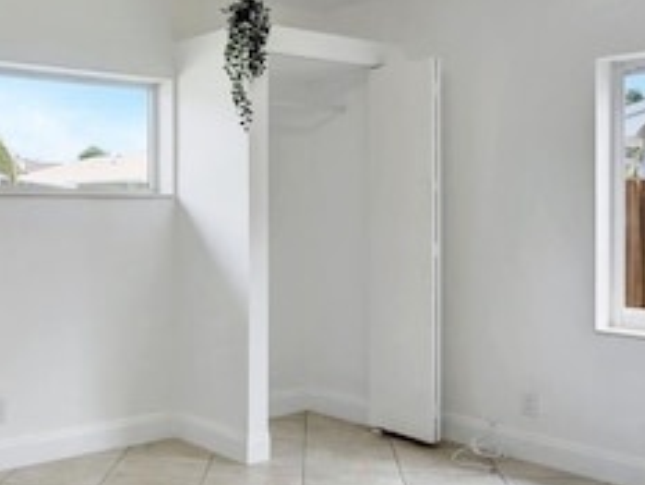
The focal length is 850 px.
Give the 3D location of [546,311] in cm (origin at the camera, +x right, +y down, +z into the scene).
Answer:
(109, 35, 457)

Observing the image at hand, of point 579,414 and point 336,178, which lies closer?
point 579,414

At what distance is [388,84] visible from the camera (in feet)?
16.2

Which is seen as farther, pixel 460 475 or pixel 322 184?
pixel 322 184

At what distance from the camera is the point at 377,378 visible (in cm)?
506

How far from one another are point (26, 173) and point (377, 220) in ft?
6.58

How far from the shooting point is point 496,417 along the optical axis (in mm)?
4753

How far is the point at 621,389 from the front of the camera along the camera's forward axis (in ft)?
14.1

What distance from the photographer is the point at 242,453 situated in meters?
4.35

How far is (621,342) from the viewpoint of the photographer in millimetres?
4316

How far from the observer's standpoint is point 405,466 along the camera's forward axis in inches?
174

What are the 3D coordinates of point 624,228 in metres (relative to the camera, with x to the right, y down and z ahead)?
(1.42, -0.06, 4.48)

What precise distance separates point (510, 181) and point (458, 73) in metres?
0.68

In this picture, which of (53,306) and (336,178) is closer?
(53,306)

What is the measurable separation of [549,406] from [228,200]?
192 centimetres

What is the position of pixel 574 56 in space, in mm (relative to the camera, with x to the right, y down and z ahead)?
(1181, -900, 4455)

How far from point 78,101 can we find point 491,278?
239 cm

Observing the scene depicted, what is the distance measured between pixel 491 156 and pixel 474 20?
739mm

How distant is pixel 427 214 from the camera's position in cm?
479

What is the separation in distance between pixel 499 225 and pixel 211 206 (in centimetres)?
152

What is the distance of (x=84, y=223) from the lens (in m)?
4.32
